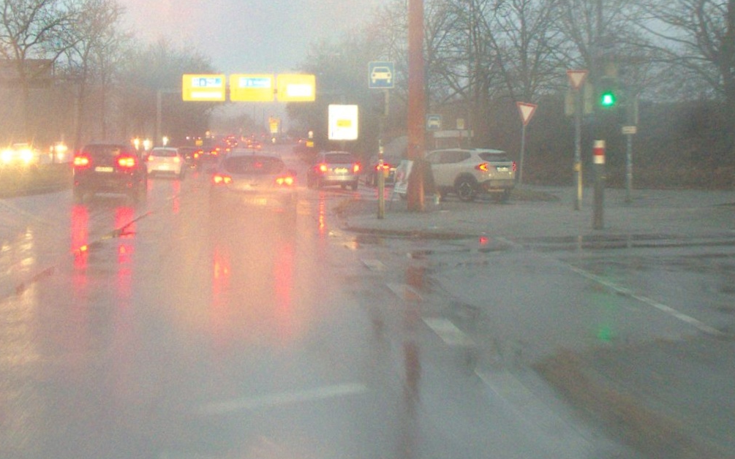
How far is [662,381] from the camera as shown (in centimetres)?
805

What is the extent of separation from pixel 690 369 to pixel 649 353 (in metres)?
0.36

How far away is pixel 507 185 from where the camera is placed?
36.9 metres

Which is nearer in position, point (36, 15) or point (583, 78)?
point (583, 78)

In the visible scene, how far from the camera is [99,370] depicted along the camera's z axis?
8221 millimetres

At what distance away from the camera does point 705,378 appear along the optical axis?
27.0 ft

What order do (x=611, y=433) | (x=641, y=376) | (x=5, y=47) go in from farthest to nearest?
(x=5, y=47) → (x=641, y=376) → (x=611, y=433)

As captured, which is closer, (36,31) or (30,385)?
(30,385)

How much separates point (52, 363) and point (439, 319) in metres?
3.97

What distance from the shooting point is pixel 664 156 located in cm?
4635

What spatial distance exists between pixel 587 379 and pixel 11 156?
235 feet

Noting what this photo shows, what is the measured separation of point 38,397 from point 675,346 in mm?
4980

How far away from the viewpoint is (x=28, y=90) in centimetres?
5809

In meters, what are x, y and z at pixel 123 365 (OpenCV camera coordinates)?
(-1.78, 0.95, 8.56)

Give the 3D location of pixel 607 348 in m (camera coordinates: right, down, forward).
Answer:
(1.81, 0.85, 9.27)

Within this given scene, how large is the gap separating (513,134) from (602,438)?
33.7 m

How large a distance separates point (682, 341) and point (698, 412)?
2.82m

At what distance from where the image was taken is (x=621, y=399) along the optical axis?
289 inches

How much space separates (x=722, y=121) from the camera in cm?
4664

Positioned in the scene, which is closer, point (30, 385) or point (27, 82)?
point (30, 385)

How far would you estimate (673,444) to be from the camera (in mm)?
6709

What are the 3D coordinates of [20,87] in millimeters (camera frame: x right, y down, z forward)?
(-17632, -6858, 58550)

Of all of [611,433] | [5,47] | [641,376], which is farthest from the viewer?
[5,47]
